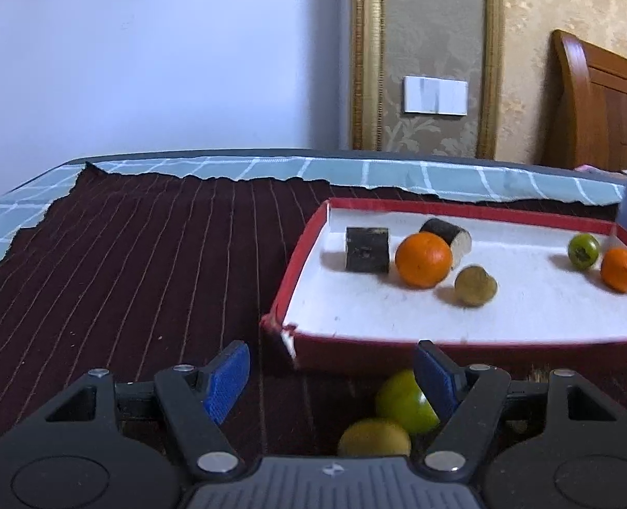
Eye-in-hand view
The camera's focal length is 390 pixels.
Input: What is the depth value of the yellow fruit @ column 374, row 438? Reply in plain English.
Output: The yellow fruit @ column 374, row 438 sits about 5.9 in away.
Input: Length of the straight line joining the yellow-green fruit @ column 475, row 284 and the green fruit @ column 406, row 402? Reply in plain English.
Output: Looks like 4.9 in.
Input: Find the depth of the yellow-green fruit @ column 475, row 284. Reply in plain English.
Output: It's about 10.0 in away.
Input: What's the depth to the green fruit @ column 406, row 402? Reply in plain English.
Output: Maybe 6.4 in.
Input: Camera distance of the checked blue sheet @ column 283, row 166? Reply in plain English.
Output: Maybe 23.0 in.
